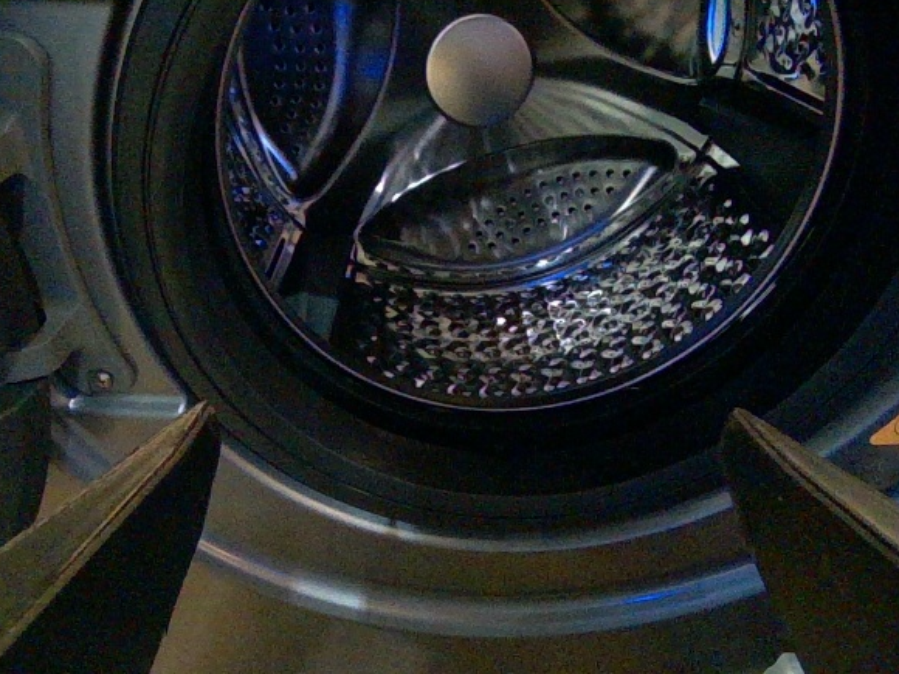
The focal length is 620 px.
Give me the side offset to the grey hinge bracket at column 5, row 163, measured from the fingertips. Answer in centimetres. 15.6cm to the left
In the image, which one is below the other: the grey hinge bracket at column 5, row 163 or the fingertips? the fingertips
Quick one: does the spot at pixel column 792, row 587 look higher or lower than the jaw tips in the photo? lower
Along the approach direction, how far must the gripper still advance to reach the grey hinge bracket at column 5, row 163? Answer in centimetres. ~14.0cm
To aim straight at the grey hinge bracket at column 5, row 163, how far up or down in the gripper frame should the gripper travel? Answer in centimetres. 0.2cm up
